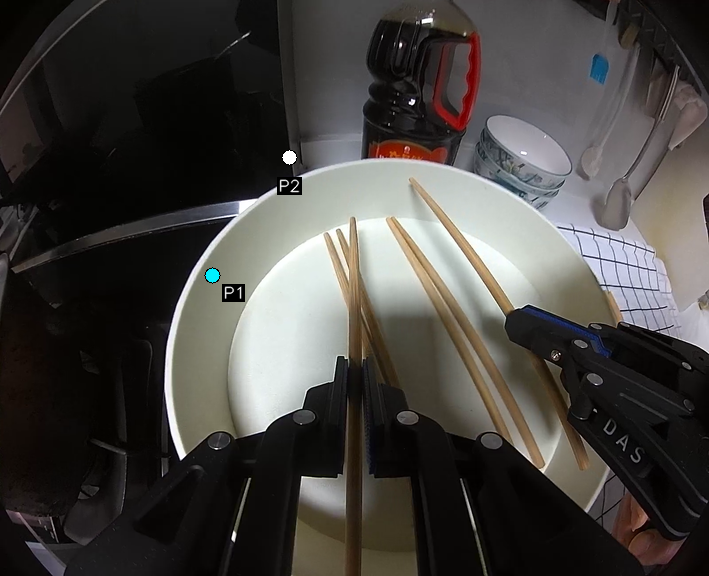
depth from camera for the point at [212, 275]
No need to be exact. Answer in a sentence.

The picture puts the point at [212, 275] at a depth of 147 millimetres.

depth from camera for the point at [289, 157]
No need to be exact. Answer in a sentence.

The estimated depth of the point at [289, 157] from the camera is 233 millimetres.

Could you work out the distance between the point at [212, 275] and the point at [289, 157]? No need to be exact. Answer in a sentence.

The real-world distance between the point at [212, 275] and the point at [289, 157] is approximately 151 millimetres.

